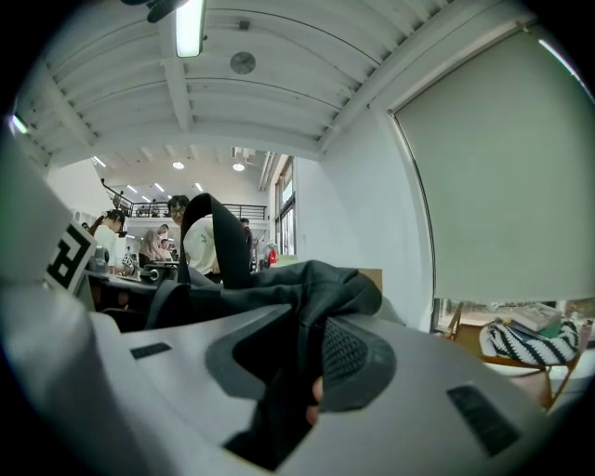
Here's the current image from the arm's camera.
Query: Point (422, 267): more than 140 cm from the lens or not? Return a boolean.
Result: false
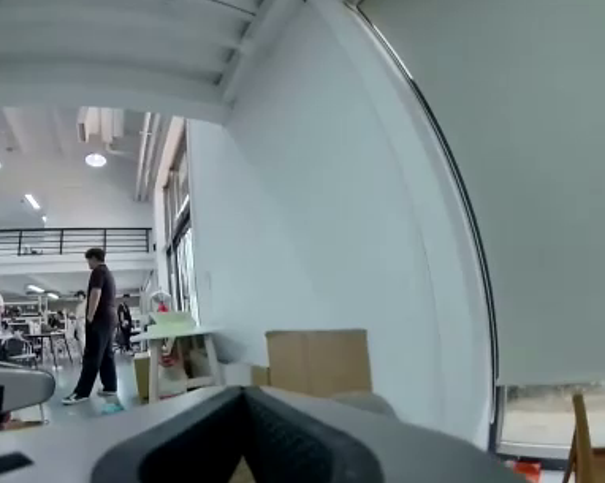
Query: Point (163, 54): more than 90 cm from the lens or not? Return a boolean.
Result: true
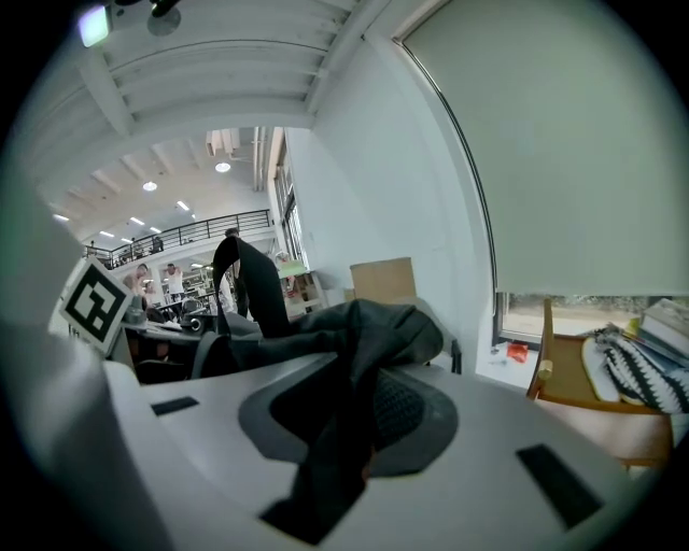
Query: Point (437, 243): more than 120 cm from the lens or not? Return a boolean.
Result: false
